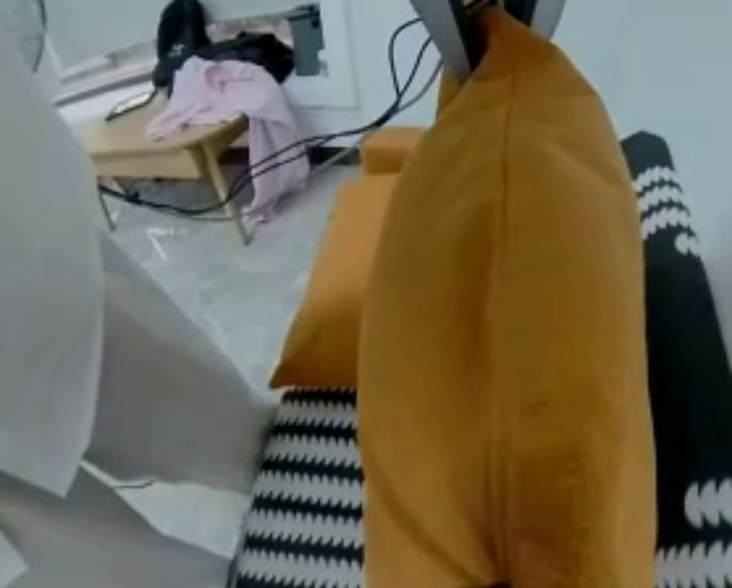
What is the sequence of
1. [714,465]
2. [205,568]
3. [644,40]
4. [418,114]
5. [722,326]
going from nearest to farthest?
[714,465]
[722,326]
[205,568]
[644,40]
[418,114]

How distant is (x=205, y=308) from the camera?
1.433 meters

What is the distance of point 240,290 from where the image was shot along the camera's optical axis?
1436mm

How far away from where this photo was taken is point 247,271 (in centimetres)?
147.9

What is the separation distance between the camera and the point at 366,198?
0.854 meters

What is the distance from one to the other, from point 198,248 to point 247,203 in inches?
9.72

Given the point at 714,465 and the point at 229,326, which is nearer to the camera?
the point at 714,465

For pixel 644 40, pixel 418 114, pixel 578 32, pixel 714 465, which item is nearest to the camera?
pixel 714 465

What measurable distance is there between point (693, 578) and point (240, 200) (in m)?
1.787

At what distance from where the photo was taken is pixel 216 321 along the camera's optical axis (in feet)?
4.535

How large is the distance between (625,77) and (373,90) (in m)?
0.848

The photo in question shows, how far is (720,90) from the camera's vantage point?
17.64 inches

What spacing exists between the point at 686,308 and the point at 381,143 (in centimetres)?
73.3

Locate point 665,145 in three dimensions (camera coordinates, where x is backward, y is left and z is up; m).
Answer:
(-0.633, -0.540, 0.329)

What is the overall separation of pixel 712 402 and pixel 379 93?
57.95 inches

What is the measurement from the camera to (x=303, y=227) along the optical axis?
61.05 inches

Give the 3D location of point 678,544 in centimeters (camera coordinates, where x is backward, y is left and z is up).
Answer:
(-25.2, -29.2, -24.3)

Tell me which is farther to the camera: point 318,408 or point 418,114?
point 418,114

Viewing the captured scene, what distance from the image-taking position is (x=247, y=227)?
1.605m

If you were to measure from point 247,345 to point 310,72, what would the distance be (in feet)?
3.345

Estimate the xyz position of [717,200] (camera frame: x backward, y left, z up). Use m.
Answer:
(-0.420, -0.464, 0.166)

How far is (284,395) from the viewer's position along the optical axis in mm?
735

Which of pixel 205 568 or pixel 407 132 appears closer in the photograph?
pixel 205 568
